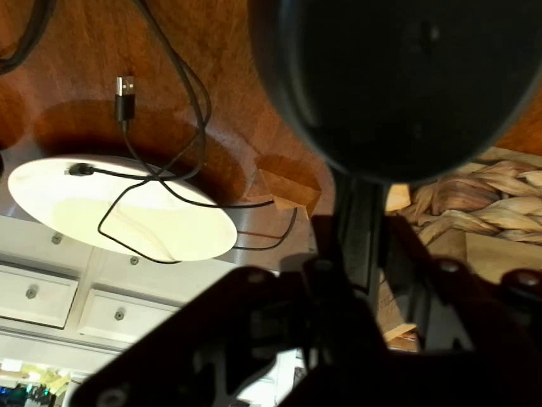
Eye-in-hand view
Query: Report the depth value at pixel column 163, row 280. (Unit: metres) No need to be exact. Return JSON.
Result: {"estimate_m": 1.72}
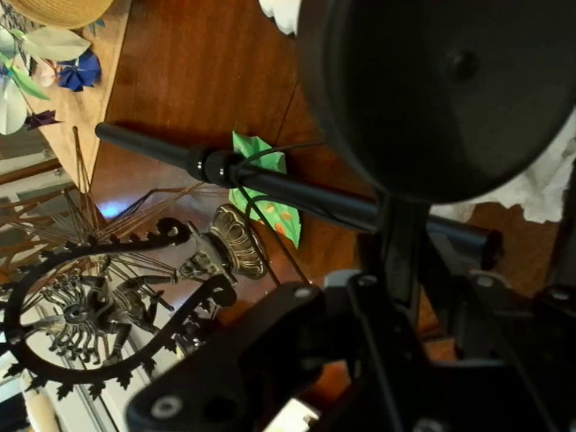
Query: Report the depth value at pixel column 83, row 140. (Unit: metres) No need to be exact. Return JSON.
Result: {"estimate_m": 0.72}
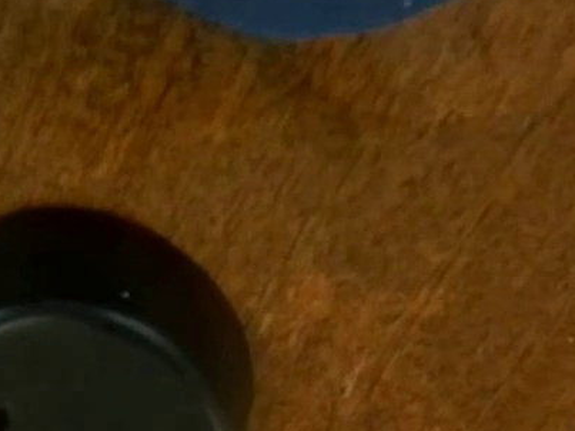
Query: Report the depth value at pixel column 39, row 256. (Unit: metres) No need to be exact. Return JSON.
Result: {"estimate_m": 0.23}
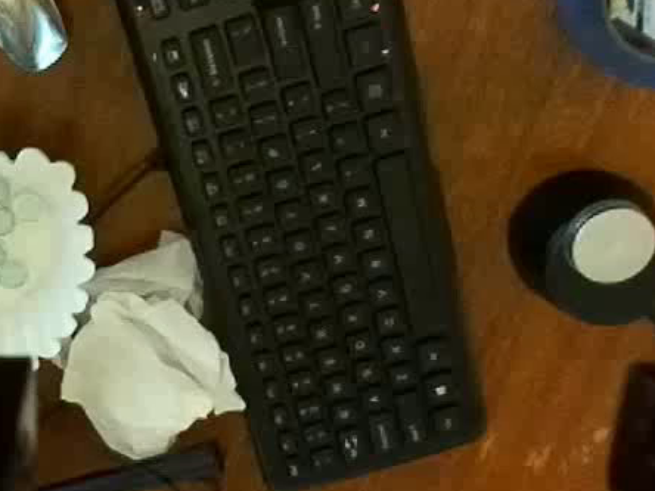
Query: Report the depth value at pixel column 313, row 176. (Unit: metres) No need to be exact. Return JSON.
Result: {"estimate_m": 0.59}
